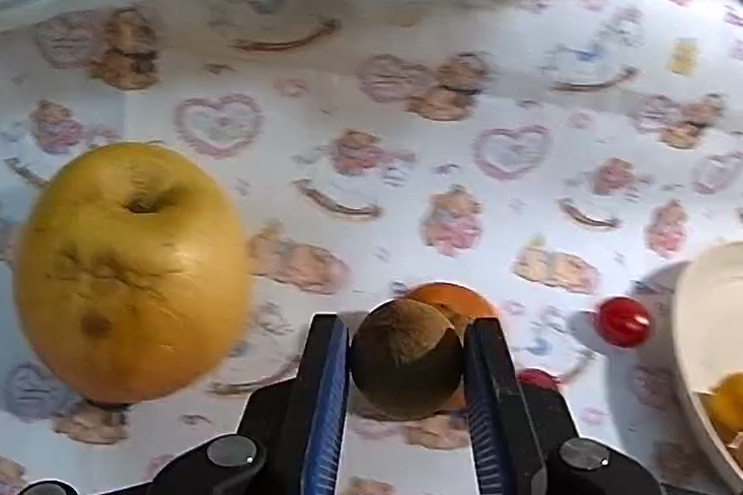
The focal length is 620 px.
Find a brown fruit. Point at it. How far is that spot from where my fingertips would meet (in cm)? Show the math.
Where the fingertips would meet: pixel (396, 335), depth ≈ 13.1 cm
Brown fruit: pixel (406, 370), depth ≈ 11.5 cm
Forward = object depth - fingertip depth = 11.5 - 13.1 = -1.6 cm
Right of the fingertips ≈ 0.2 cm
Down from the fingertips ≈ 0.3 cm
Total distance = sqrt(forward^2 + right^2 + down^2) = sqrt((-1.6)^2 + 0.2^2 + 0.3^2) = 1.6 cm
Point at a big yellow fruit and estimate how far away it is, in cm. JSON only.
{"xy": [132, 272], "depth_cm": 17.1}
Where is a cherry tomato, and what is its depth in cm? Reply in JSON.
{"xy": [623, 319], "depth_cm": 27.1}
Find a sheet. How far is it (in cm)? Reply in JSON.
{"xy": [503, 145], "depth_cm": 28.4}
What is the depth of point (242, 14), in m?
0.22
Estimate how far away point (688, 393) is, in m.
0.23
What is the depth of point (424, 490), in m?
0.21
